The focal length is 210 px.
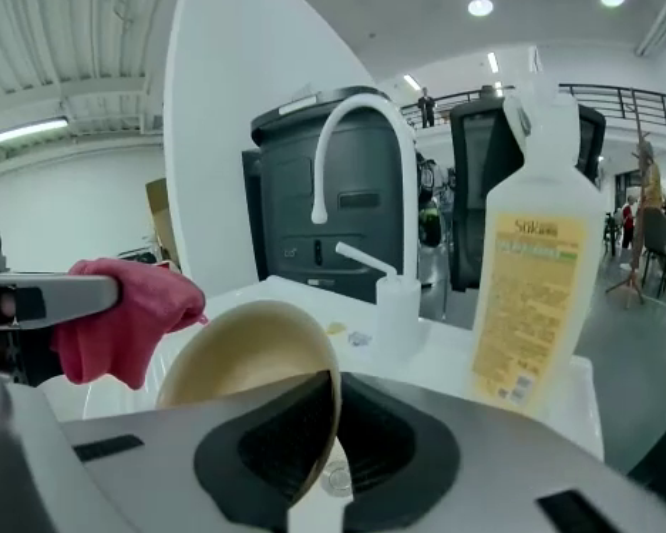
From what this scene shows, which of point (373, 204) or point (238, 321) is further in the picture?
point (373, 204)

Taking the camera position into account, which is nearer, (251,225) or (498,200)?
(498,200)

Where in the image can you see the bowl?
(246, 355)

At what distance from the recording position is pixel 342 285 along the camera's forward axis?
2.364 ft

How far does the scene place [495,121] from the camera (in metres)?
0.459

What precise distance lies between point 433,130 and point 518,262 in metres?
5.489

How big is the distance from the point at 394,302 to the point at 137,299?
10.57 inches

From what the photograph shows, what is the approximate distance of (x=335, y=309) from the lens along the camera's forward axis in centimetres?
43.0

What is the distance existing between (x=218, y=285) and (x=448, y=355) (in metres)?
0.735

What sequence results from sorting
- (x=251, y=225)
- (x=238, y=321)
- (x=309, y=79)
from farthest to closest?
(x=309, y=79) > (x=251, y=225) > (x=238, y=321)

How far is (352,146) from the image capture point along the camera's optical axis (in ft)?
1.936

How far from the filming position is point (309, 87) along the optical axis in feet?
5.669

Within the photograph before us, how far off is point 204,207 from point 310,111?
0.461 metres

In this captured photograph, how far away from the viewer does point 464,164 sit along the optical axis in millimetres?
591

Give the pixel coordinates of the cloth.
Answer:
(125, 312)

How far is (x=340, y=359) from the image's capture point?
1.022ft

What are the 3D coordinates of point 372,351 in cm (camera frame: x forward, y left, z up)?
(31.3, -6.0, -12.9)

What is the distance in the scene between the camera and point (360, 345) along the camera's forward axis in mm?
331

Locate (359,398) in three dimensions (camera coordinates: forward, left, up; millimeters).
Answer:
(84, -11, -57)
